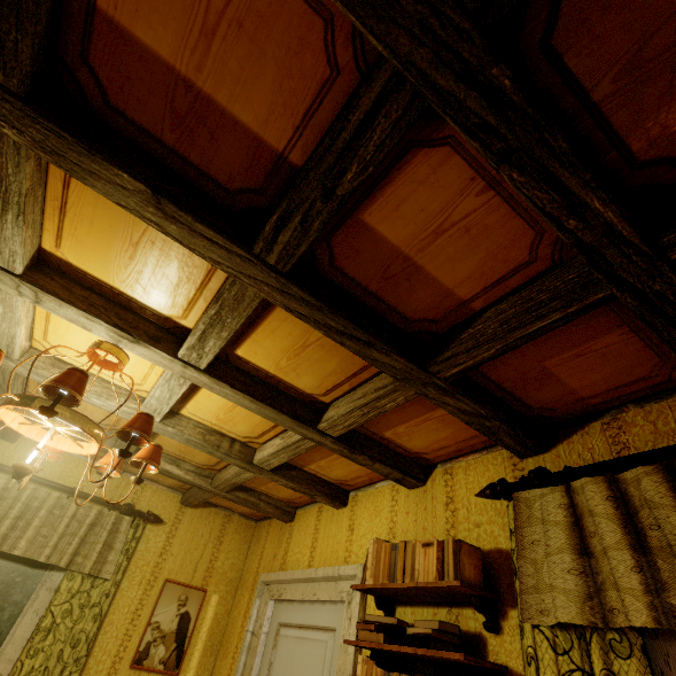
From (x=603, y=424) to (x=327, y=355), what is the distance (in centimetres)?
134

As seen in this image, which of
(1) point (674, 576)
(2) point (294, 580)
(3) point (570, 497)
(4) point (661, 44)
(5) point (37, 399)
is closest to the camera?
(4) point (661, 44)

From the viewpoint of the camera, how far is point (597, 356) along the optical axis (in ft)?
4.96

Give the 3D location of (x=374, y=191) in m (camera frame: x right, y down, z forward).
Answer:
(0.12, -0.46, 1.16)

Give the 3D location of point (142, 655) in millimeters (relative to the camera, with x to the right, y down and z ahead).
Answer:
(-1654, 2696, 3101)

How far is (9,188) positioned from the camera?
125 centimetres

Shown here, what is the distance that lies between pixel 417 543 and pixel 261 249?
1696 mm

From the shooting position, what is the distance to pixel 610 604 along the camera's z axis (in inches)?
48.1

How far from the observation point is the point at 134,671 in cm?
303

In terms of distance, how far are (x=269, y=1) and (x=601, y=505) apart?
6.22 ft

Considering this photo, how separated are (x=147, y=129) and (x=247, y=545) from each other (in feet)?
13.5

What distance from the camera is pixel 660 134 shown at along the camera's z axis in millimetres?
931

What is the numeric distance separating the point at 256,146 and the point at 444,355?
1.02 meters

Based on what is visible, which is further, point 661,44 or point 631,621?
point 631,621

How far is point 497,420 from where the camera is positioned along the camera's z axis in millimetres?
1746

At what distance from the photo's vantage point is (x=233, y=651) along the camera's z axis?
3.23 metres

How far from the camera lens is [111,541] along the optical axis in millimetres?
3212

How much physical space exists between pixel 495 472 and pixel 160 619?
10.8 feet

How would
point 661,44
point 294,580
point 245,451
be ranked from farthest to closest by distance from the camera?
point 294,580 > point 245,451 > point 661,44

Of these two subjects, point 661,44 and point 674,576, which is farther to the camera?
point 674,576

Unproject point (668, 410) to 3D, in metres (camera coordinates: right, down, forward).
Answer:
(1.40, 0.31, 1.55)

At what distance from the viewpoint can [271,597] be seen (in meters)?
3.19

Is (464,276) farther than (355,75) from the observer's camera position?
Yes
